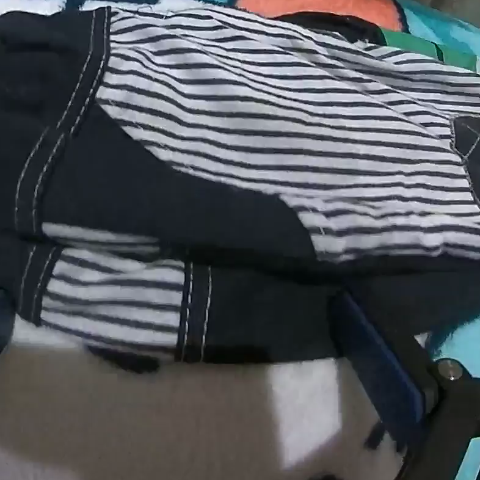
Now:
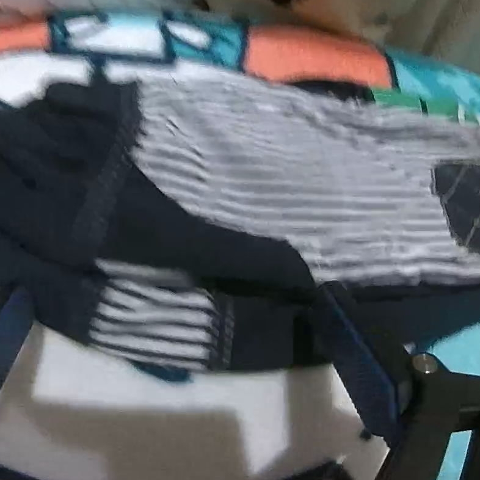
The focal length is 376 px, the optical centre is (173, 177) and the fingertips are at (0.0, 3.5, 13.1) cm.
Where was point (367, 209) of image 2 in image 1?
[378, 163]
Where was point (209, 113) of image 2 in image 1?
[190, 43]
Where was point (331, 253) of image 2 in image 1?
[336, 214]
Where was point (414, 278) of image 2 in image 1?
[436, 249]
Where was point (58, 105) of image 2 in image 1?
[12, 38]
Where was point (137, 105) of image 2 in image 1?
[104, 34]
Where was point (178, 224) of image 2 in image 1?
[148, 176]
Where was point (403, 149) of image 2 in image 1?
[417, 97]
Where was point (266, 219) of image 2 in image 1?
[258, 171]
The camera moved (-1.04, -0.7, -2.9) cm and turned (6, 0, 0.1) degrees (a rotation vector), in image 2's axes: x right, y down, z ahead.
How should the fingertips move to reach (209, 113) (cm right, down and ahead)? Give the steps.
Same point in image 1: (190, 43)
Lens distortion: too large to triangulate
Depth ~ 18.6 cm
Right of the camera = (x - centre x) * depth / focal length = (209 - 173) * 18.6 / 376 = 1.8 cm
Down from the camera = (y - centre y) * depth / focal length = (113 - 177) * 18.6 / 376 = -3.2 cm
From the fingertips = (right, down, depth) - fingertips = (1.8, -3.2, 18.6) - (0.0, 3.5, 13.1) = (1.8, -6.7, 5.5) cm
Would the fingertips close on that exact spot? no
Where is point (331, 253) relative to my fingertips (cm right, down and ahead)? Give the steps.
Same point in image 1: (336, 214)
Lens distortion: too large to triangulate
Depth ~ 14.9 cm
Right of the camera ~ 6.8 cm
Down from the camera ~ 3.2 cm
From the fingertips = (right, down, depth) - fingertips = (6.8, 3.2, 14.9) - (0.0, 3.5, 13.1) = (6.8, -0.3, 1.8) cm
Would the fingertips close on that exact spot? no
